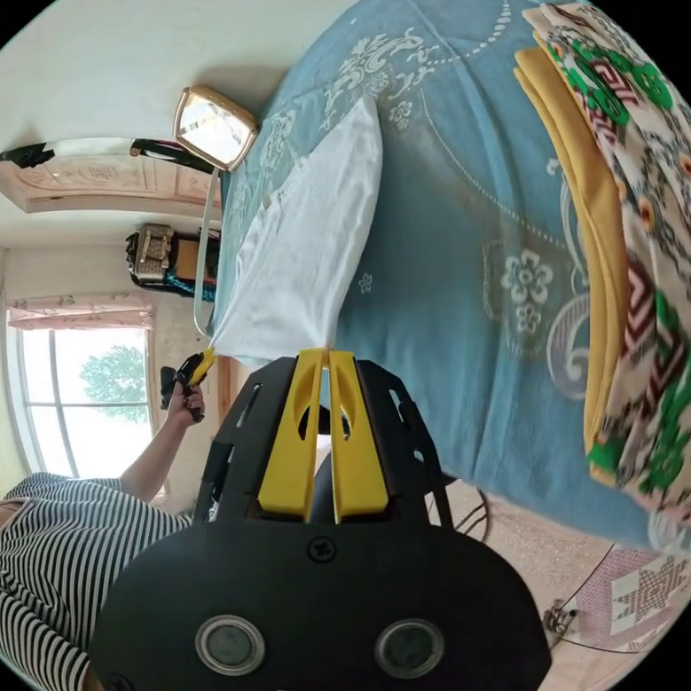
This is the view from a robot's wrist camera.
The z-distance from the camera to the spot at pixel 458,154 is 25.4 cm.
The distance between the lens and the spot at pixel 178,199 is 214.8 cm.
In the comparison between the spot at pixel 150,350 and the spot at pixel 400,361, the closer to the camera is the spot at pixel 400,361.
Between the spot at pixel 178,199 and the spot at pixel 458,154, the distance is 310.7 cm.
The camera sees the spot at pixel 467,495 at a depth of 92.6 cm.
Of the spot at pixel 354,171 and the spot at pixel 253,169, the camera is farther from the spot at pixel 253,169.
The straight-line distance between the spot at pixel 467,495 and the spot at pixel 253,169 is 180.8 cm.
